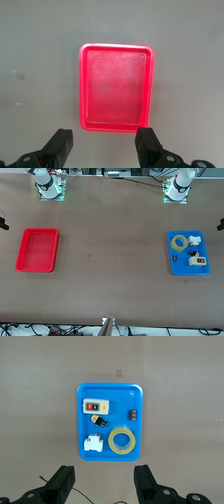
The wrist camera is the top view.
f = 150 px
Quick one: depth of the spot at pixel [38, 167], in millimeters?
approx. 98 millimeters
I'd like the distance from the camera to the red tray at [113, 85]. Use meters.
approx. 0.557 meters
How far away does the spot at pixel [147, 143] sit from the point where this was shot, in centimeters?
approx. 12.4 centimeters
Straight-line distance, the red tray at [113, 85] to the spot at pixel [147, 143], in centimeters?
approx. 43.6 centimeters
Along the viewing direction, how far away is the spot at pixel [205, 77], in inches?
approx. 21.1 inches
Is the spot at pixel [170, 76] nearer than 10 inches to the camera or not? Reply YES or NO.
NO
